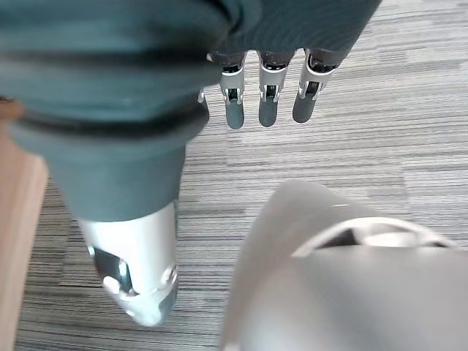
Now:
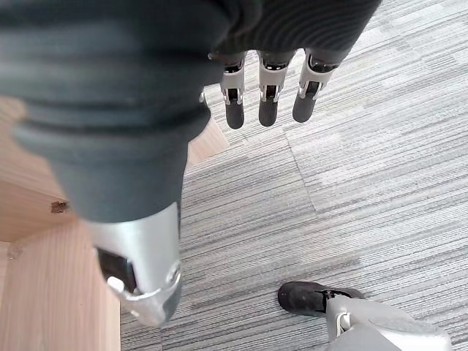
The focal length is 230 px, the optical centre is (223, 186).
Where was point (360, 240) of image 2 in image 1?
[235, 198]
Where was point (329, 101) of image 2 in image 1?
hidden
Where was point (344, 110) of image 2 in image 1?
hidden
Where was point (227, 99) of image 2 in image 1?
on the gripper
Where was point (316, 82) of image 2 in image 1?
on the gripper
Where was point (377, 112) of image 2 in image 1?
hidden
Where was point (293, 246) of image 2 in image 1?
hidden
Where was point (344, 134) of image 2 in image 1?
hidden
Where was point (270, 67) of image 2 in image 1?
on the gripper
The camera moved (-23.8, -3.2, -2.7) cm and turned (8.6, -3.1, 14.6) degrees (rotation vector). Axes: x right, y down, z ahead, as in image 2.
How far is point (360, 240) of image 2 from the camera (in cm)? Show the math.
Match in image 1: (235, 198)
Lens distortion: small
With the camera's turn undone = (235, 198) rotated by (-8.6, 3.1, -14.6) degrees = (255, 228)
Disparity in x = 255 - 360 = -105 px
Pixels from centre = 255 - 223 = 32 px
Depth = (focal length * move right - pixels from centre * move ahead) / disparity = (230 * (-23.8) - 32 * (-2.7)) / (-105) = (-5474 - (-86.4)) / (-105) = -5387.6 / (-105) = 51.3 cm
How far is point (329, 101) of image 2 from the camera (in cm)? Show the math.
Match in image 1: hidden, so can't triangulate
Depth by eye ≈ 65.0 cm
